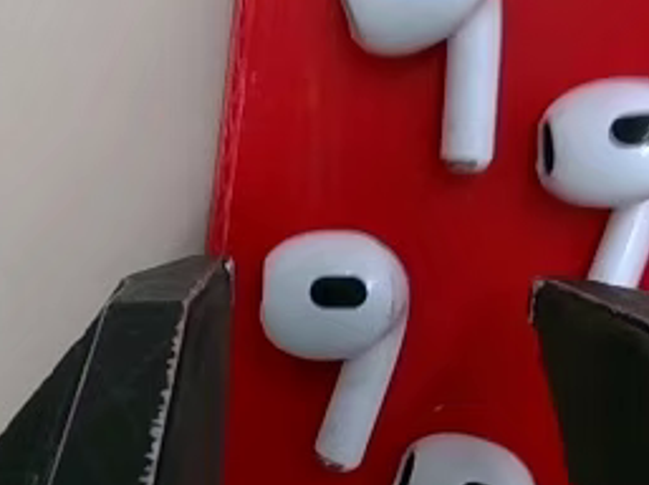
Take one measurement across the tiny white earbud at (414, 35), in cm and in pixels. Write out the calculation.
True span ≈ 1.7 cm
Edges: (354, 35), (501, 35)
Span in pixels = 501 - 354 = 147 px
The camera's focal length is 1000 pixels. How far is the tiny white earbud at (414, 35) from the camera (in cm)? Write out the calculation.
Depth = focal length * true span / span in pixels = 1000 * 1.7 / 147 = 11.6 cm
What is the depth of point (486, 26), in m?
0.114
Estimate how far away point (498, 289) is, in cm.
12.8
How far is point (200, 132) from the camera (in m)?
0.121
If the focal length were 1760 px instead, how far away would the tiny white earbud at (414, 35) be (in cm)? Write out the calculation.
Depth = focal length * true span / span in pixels = 1760 * 1.7 / 147 = 20.4 cm
